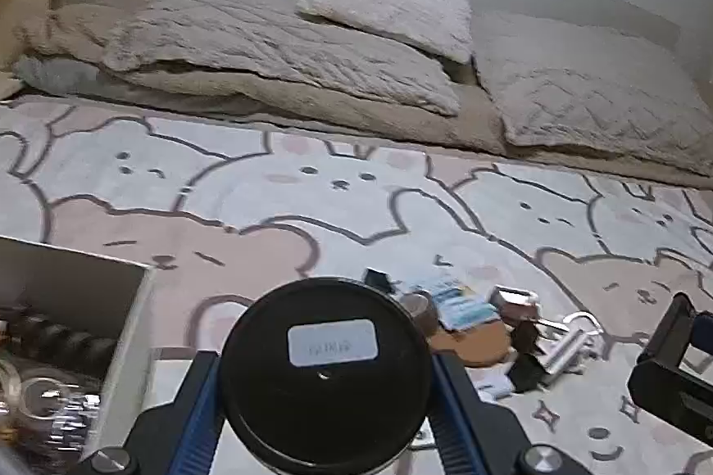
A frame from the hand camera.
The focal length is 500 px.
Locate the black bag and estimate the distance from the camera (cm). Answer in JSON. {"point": null, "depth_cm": null}
